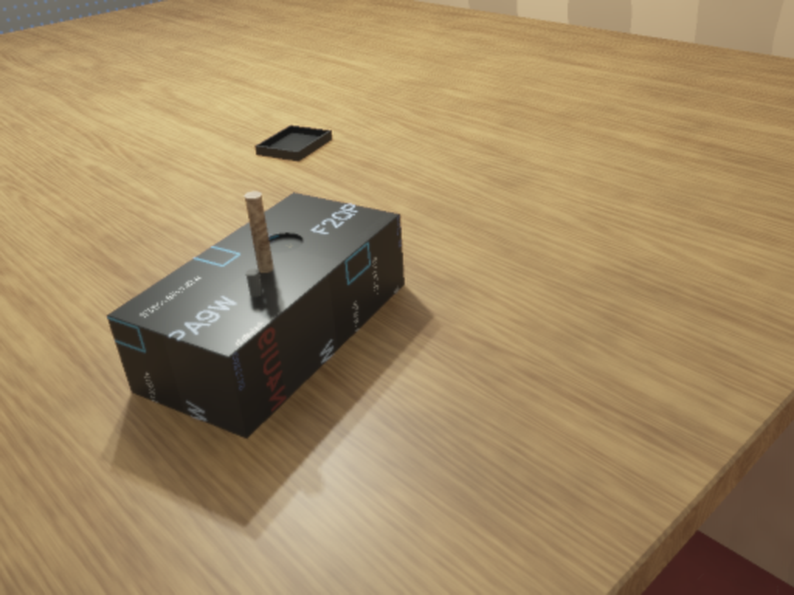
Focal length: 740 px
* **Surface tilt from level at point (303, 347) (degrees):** 90 deg
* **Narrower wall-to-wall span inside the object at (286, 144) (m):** 0.05 metres
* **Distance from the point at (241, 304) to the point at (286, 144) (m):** 0.39 metres
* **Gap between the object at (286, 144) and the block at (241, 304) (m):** 0.20 metres
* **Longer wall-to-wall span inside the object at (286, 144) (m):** 0.06 metres
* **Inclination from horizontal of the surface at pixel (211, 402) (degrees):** 90 deg
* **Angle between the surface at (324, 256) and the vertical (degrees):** 90 deg
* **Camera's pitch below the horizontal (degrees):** 33 deg
